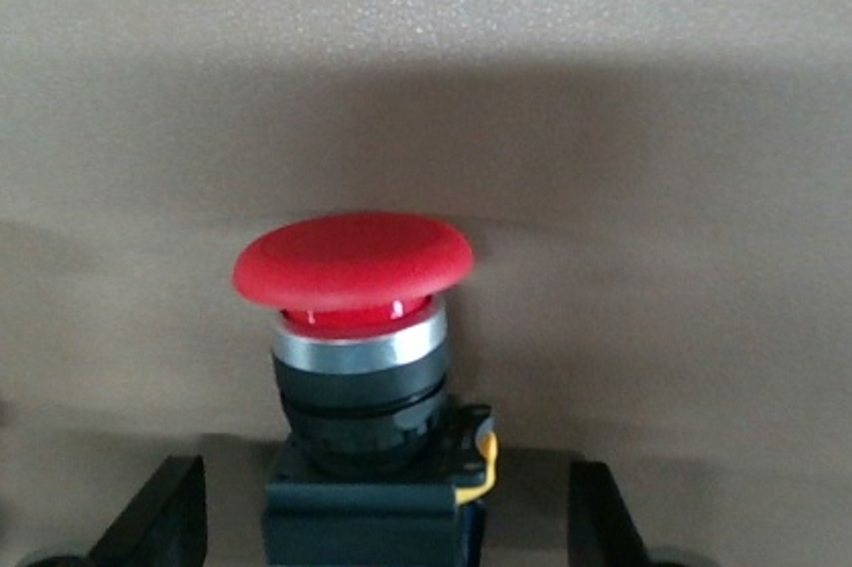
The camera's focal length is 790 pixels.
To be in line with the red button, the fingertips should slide 0.004 metres left.
